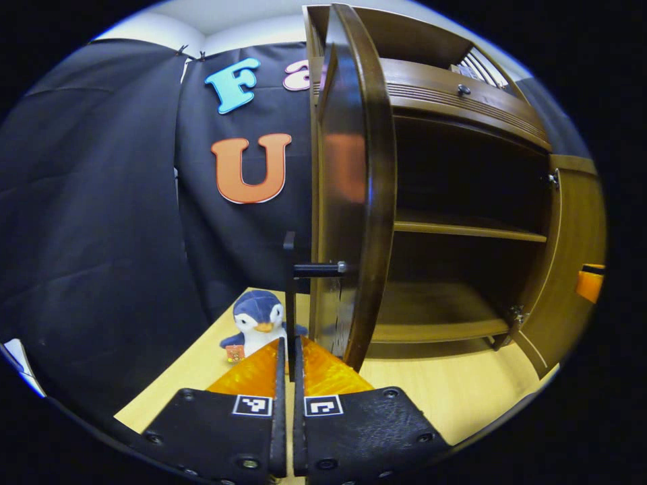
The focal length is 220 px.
Operator: Need the farther of the point at x=267, y=334 and the point at x=380, y=251 from the camera.
Robot: the point at x=267, y=334
Operator: How far is the point at x=241, y=350 from where the picture was taken (mm)?
Robot: Looks like 374 millimetres.
Operator: Could you tell me how far apart the point at x=267, y=334 and the point at x=378, y=376 really are (mm)?
Robot: About 279 millimetres apart.
Operator: Could you estimate how far the point at x=378, y=376 is from the camera (mm)?
Robot: That's 392 millimetres.
Operator: The point at x=186, y=296: less than 2000 millimetres from camera?
Robot: yes
